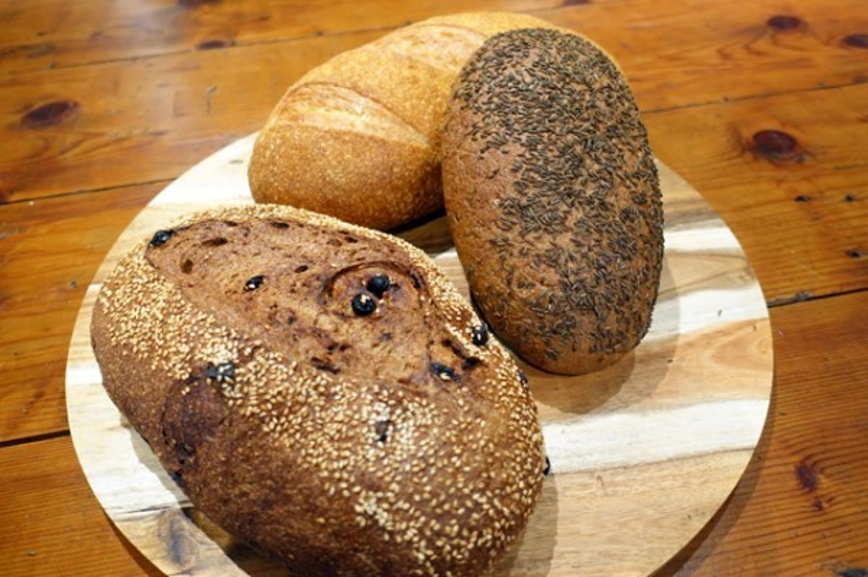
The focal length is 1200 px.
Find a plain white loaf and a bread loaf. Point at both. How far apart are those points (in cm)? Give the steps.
Plain white loaf: pixel (371, 123), depth ≈ 74.1 cm
Bread loaf: pixel (553, 200), depth ≈ 65.8 cm
Gap across the image ≈ 11.8 cm
Depth gap = 74.1 - 65.8 = 8.3 cm
Total distance = √(gap across the image² + depth gap²) = √(11.8² + 8.3²) = 14.4 cm
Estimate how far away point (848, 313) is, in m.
0.737
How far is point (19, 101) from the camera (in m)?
0.946
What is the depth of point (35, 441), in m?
0.687
